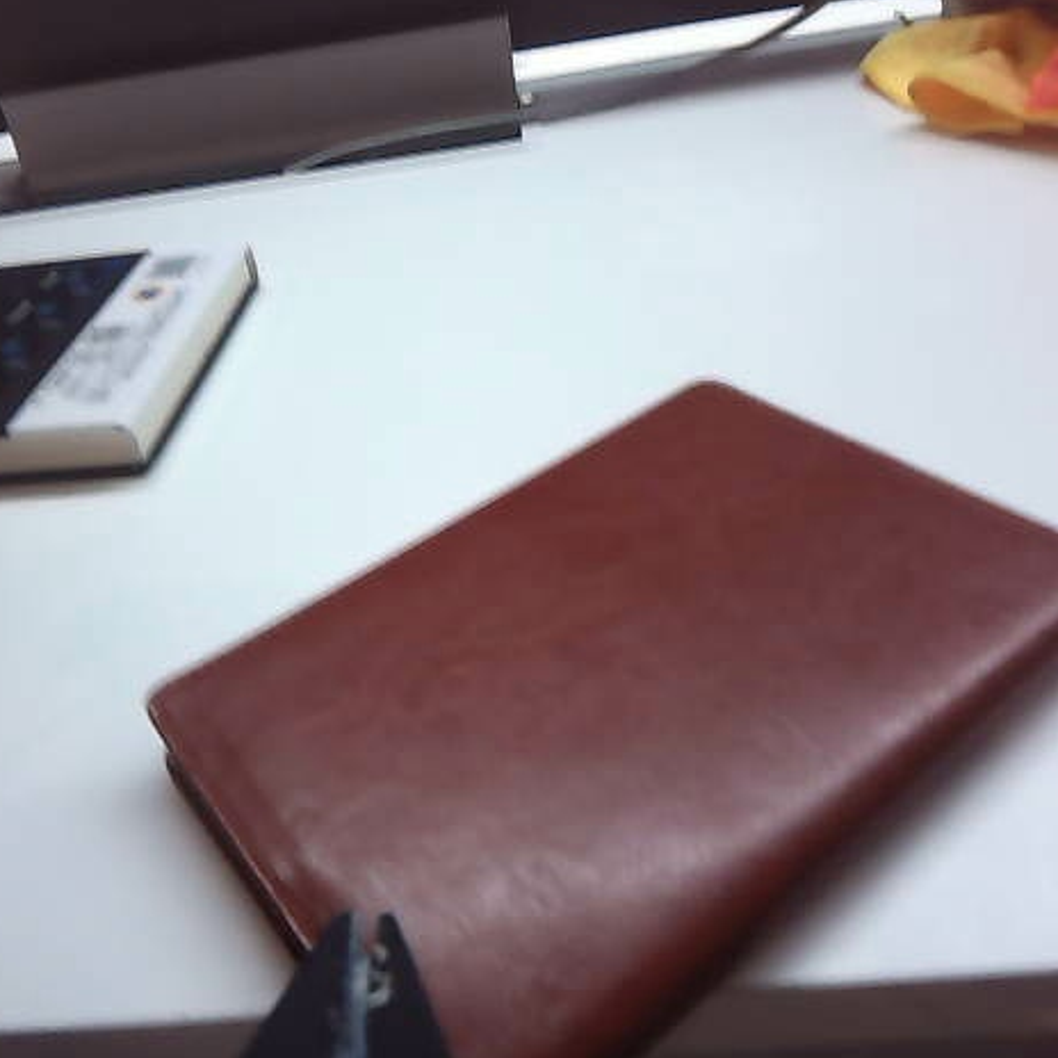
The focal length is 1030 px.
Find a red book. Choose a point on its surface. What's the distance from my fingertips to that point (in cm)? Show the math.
Where the fingertips would meet: at (356, 915), depth ≈ 9.6 cm
Red book: at (646, 698), depth ≈ 25.0 cm
Ahead = object depth − fingertip depth = 25.0 − 9.6 = 15.4 cm
Right of the fingertips ≈ 5.5 cm
Down from the fingertips ≈ 0.8 cm
Total distance = √(ahead² + right² + down²) = √(15.4² + 5.5² + 0.8²) = 16.4 cm
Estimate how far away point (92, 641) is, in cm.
33.4
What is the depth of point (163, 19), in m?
0.738
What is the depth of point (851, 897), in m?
0.223
